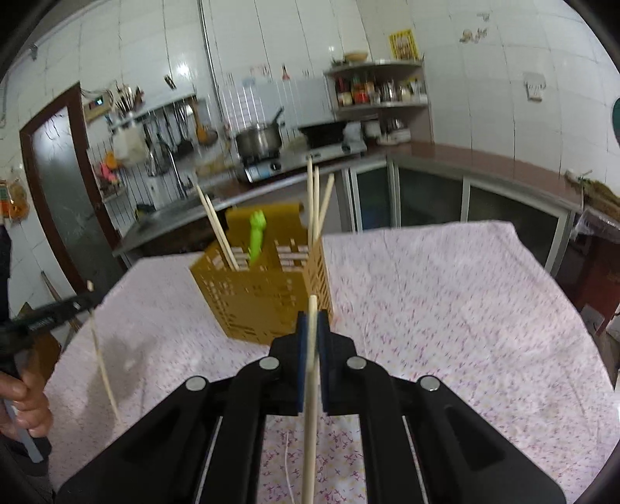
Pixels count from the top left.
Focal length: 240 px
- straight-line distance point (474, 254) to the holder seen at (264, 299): 38.4 cm
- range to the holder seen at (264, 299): 25.7 cm
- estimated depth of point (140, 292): 47.1 cm
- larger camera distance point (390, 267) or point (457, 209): point (457, 209)
